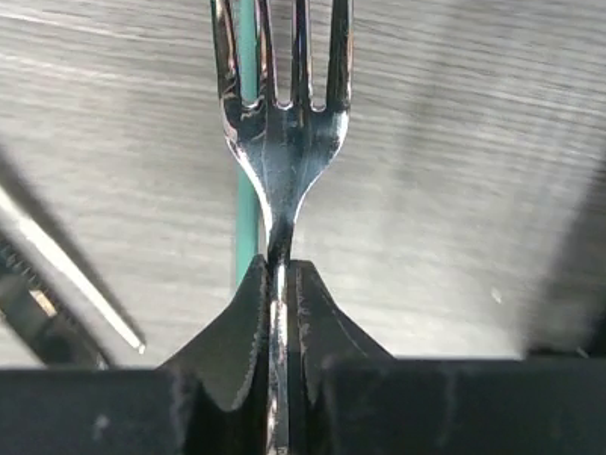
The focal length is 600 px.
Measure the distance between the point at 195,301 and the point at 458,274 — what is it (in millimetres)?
79

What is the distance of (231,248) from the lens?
170 millimetres

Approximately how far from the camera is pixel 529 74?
0.140 meters

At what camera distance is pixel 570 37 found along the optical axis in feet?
0.442

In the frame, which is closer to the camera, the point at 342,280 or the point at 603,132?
the point at 603,132

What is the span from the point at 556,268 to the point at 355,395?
15.4 cm

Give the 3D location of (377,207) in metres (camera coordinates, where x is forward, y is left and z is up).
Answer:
(0.162, -0.020, 0.005)

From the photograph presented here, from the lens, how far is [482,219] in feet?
0.539

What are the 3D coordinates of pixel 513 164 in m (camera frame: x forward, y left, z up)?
(0.154, -0.055, 0.017)

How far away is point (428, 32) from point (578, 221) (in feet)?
0.232

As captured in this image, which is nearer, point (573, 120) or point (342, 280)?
point (573, 120)

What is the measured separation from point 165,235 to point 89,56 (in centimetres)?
5.3

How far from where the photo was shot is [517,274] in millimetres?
175

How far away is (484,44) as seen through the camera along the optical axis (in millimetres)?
136

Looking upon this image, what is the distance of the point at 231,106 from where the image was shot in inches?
4.88

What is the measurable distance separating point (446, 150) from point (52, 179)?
0.104 metres

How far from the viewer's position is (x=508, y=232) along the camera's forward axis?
0.547 ft

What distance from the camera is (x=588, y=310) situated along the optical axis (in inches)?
7.23

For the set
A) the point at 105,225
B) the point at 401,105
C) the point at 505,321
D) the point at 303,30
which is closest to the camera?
the point at 303,30

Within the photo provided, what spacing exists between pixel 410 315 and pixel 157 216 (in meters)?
0.082

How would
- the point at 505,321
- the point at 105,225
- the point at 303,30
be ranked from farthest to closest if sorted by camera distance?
the point at 505,321
the point at 105,225
the point at 303,30

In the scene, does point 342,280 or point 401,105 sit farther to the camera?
point 342,280

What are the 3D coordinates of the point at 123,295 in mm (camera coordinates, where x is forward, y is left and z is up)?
(181, 55, -21)
